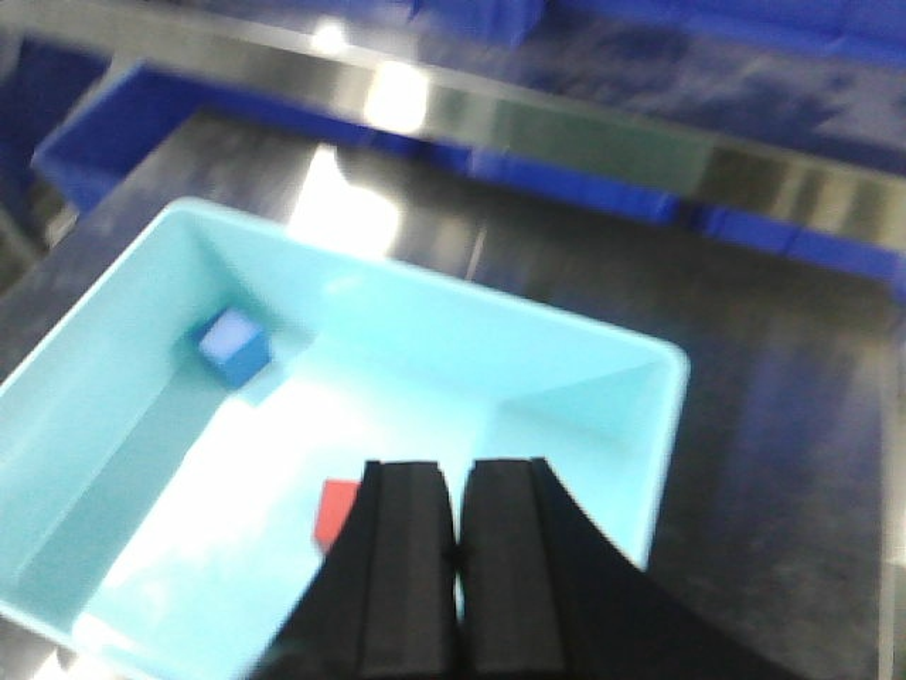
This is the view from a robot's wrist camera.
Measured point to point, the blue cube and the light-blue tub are 24.9 centimetres apart.
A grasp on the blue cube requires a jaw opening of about 4.1 centimetres.
